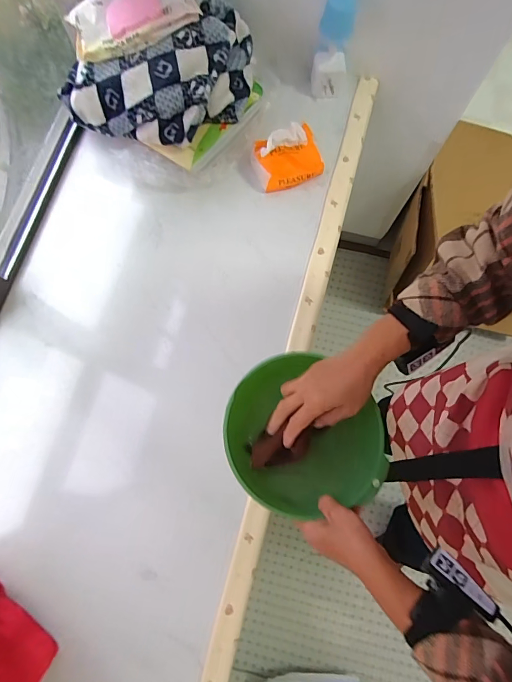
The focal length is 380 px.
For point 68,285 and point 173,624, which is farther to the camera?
point 68,285

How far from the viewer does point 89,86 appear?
61.4 cm

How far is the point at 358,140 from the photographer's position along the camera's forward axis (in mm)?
730

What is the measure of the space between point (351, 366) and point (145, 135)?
524 millimetres

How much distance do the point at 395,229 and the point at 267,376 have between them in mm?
890

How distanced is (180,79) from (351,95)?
1.064ft

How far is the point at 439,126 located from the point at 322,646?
1.317 m

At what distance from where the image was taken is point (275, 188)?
0.699m

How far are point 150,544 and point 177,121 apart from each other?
26.20 inches

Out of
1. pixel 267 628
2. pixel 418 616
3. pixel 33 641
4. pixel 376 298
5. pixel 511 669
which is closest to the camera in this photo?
pixel 511 669

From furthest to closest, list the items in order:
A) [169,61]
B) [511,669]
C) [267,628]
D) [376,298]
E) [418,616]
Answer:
[376,298]
[267,628]
[169,61]
[418,616]
[511,669]

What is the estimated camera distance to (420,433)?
0.596 meters

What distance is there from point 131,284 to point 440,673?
0.629 metres

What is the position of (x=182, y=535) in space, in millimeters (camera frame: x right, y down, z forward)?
(-111, 295, 570)

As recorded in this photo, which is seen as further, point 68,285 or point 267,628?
point 267,628

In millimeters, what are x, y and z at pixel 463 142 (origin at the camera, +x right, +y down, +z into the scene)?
(745, -711, 1385)

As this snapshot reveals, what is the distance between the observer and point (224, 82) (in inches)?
24.94

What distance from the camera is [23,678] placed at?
1.600 ft

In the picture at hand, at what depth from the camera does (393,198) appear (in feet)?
3.398

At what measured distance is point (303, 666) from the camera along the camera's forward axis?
0.975 m

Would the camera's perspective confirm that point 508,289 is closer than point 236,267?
Yes

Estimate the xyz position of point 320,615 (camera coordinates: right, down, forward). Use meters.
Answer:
(0.179, 0.762, 1.029)

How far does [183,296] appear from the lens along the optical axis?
0.665 m
